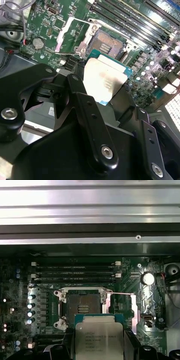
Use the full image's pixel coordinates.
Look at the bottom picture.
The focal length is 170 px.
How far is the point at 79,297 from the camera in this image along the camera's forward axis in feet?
0.973

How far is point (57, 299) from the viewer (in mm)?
299

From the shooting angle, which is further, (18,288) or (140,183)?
(140,183)

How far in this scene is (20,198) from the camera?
13.06 inches

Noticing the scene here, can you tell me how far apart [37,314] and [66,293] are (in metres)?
0.061

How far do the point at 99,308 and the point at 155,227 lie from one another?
18.1 cm

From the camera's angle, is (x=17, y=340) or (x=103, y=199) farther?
(x=103, y=199)

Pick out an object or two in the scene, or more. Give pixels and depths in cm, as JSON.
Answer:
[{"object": "cpu", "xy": [98, 340], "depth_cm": 15.0}]

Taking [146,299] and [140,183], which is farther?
[140,183]

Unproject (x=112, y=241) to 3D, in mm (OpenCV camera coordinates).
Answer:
(21, -26, 155)

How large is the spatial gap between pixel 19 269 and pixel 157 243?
23.5 centimetres

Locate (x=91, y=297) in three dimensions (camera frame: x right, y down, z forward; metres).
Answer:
(0.003, 0.047, 0.296)

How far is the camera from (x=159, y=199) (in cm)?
33.0

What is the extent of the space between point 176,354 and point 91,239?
10.8 centimetres

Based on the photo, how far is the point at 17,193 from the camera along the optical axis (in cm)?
33.3

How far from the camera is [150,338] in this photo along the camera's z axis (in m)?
0.293

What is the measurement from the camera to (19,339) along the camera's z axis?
0.965ft

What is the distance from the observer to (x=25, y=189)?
333 millimetres
